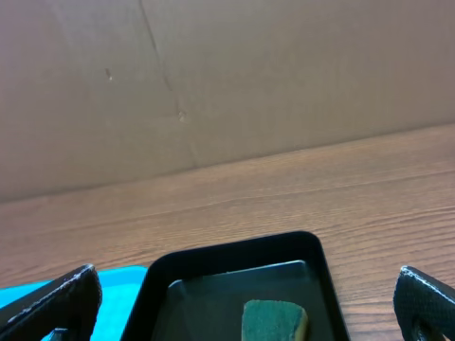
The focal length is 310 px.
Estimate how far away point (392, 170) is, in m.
0.482
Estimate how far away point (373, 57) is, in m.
0.547
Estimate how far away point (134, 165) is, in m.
0.669
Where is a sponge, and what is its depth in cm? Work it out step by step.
Position in the image: (274, 318)
Endpoints: (242, 320), (307, 320)
Size in pixels = 307 - 242 = 65 px
Real size ≈ 5.5 cm
Distance from the camera = focal length * real size / size in pixels = 310 * 5.5 / 65 = 26.2 cm
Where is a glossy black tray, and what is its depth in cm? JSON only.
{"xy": [203, 280], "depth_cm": 35.2}
